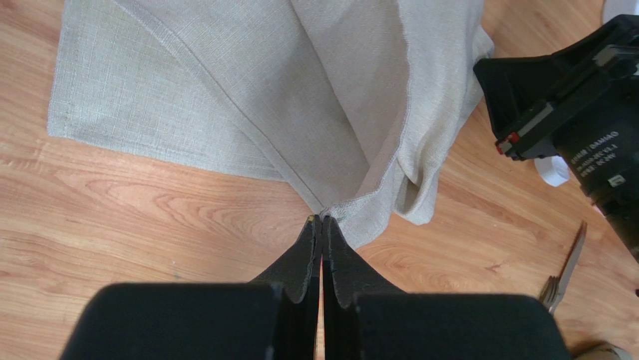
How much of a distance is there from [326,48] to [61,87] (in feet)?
0.564

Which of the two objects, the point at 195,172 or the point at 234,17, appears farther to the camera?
the point at 195,172

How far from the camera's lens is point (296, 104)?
0.821ft

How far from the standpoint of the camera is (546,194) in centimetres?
37.7

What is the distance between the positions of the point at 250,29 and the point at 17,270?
235 mm

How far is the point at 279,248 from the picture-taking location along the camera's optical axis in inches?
11.31

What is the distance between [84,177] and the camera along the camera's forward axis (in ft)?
0.722

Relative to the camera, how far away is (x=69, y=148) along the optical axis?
212mm

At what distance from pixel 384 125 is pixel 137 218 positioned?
0.194 m

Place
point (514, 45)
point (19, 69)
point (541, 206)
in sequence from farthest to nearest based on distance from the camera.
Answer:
point (541, 206) > point (514, 45) > point (19, 69)

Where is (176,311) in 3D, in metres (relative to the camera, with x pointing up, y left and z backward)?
(-0.012, 0.014, -0.031)

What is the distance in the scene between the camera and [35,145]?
20.6cm

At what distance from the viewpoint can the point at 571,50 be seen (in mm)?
198

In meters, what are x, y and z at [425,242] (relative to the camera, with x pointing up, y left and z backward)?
(-0.062, -0.107, -0.340)

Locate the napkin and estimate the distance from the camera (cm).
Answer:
[300, 97], 24.9 cm

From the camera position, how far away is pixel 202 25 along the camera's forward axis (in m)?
0.211

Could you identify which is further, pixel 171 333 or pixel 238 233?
pixel 238 233

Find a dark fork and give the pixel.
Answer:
(551, 289)

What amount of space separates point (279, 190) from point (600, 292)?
53.3 cm
